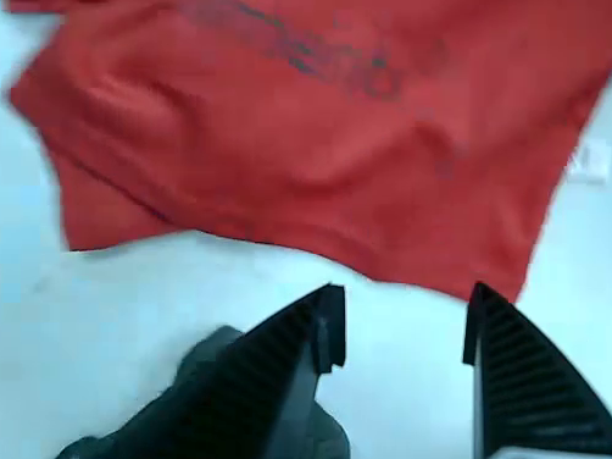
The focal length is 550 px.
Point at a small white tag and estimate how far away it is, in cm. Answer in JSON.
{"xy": [588, 159], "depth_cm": 21.6}
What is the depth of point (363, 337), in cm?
24.9
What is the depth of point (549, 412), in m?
0.089
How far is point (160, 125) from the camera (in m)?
0.222
